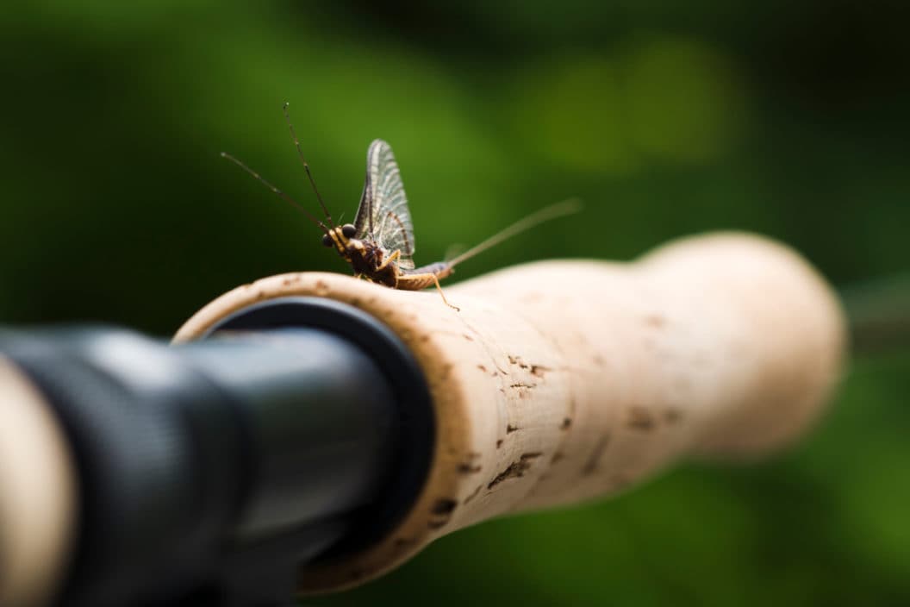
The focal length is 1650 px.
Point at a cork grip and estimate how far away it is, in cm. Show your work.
Pixel: (589, 374)
Edges: (176, 338), (840, 328)
Apparent size = √((840 - 176)² + (338 - 328)²) = 664 px
Real size ≈ 7.5 cm
Depth = focal length · real size / apparent size = 1650 · 7.5 / 664 = 18.6 cm
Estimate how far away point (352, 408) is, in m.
0.136
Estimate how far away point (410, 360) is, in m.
0.144
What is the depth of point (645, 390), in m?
0.190
